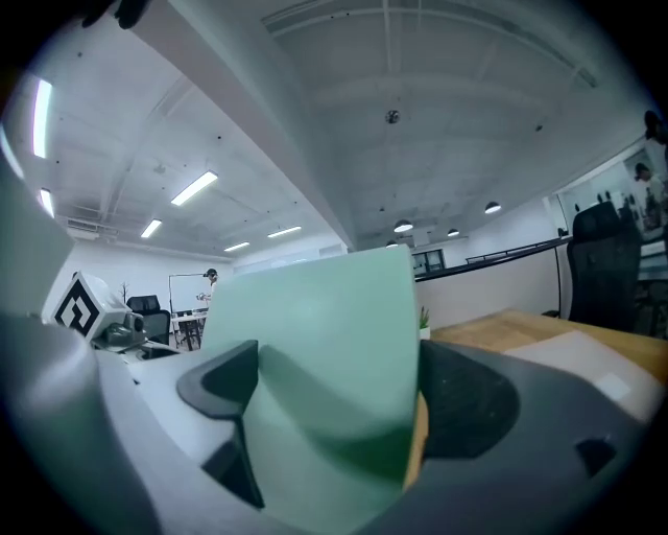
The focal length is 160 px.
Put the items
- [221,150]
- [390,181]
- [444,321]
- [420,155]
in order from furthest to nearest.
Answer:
[390,181] > [420,155] > [221,150] > [444,321]

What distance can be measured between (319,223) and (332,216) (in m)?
2.723

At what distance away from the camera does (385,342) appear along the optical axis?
71 millimetres

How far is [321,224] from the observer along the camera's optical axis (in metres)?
5.269

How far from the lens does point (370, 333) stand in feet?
0.247

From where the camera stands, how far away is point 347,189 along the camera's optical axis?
12.756 feet

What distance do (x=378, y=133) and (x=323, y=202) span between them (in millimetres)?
1793

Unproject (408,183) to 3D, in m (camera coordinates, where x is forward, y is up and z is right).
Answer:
(3.726, 2.189, 1.997)

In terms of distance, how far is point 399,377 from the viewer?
0.063 metres

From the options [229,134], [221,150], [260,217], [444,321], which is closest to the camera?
[444,321]

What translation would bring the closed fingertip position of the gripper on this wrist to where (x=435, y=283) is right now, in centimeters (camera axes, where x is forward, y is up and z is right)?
(53.3, -3.3, 46.8)

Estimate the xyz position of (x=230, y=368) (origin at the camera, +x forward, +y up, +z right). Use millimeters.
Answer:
(56, -47, -48)

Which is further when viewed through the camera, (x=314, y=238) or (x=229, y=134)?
(x=314, y=238)

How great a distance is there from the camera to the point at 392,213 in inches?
206.43

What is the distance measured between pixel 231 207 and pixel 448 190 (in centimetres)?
634.8

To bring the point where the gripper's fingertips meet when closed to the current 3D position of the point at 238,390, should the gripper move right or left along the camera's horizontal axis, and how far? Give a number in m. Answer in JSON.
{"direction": "left", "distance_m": 0.040}

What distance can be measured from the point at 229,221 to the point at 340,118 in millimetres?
4130

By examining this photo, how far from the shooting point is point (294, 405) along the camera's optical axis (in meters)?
0.068

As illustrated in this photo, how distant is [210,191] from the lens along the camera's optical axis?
111.83 inches

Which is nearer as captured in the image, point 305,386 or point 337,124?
point 305,386

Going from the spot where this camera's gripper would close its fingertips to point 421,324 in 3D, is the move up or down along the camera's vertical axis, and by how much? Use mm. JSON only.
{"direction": "down", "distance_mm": 174}

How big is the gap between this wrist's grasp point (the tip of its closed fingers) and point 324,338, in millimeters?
29

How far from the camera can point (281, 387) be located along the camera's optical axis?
0.077 m

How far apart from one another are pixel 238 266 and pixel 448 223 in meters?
8.934

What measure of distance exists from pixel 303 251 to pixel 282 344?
5.621 metres

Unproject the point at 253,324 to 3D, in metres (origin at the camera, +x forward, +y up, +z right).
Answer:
(0.098, -0.041, -0.056)

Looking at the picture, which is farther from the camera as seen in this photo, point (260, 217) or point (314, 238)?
point (314, 238)
